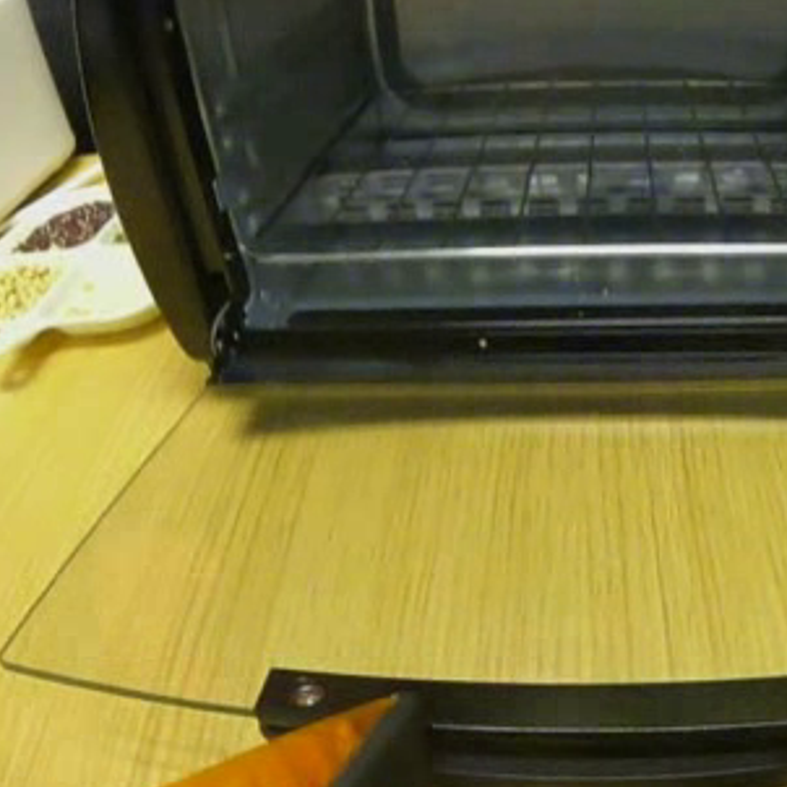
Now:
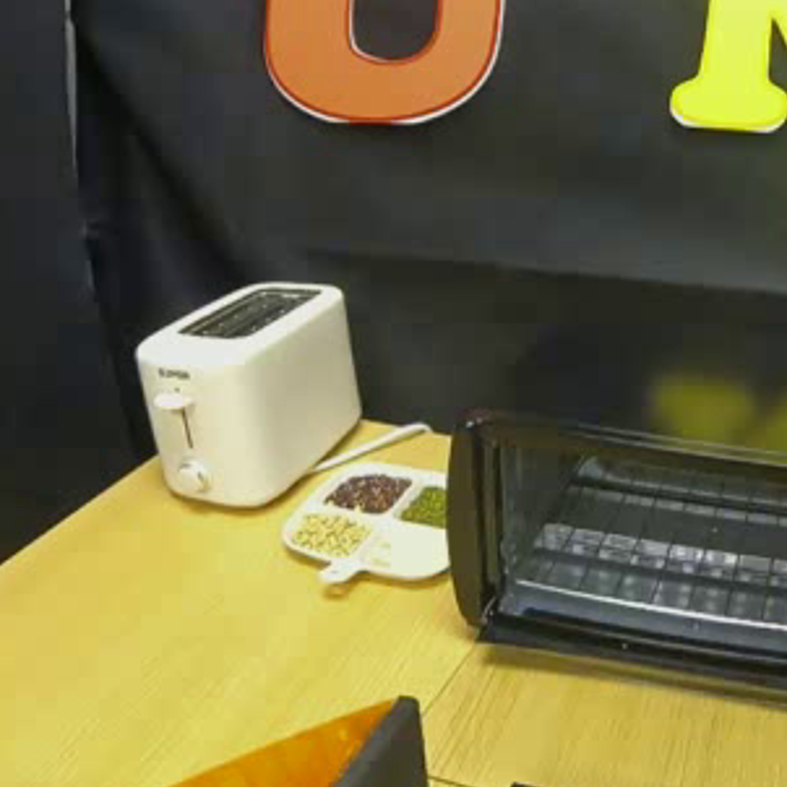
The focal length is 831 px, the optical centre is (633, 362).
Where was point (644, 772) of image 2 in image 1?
[577, 581]
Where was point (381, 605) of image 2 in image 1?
[81, 380]
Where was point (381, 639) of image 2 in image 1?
[81, 433]
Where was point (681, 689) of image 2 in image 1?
[606, 411]
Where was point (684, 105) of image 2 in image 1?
out of view
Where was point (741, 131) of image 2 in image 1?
out of view
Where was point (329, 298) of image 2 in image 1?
out of view
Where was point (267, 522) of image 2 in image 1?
out of view
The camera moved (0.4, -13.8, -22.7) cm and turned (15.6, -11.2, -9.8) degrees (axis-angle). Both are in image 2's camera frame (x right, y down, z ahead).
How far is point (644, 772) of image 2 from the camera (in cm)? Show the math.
Match in image 1: (577, 581)
Lens distortion: too large to triangulate
Estimated depth ~ 42.0 cm
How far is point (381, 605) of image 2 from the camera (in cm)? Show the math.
Match in image 1: (81, 380)
Lens distortion: too large to triangulate
Estimated depth ~ 54.8 cm
